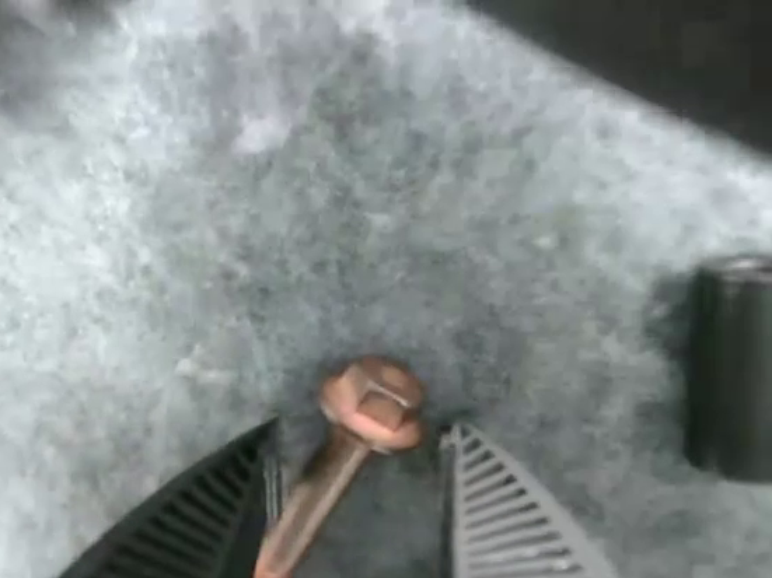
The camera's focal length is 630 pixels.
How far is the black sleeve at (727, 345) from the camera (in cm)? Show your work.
Actual span ≈ 4.0 cm
Opposite edges: (727, 258), (727, 477)
Apparent span = 477 - 258 = 219 px
Depth = focal length * actual span / apparent span = 630 * 4.0 / 219 = 11.5 cm
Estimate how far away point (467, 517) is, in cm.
9.7
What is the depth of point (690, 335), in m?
0.120
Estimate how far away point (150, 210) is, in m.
0.133
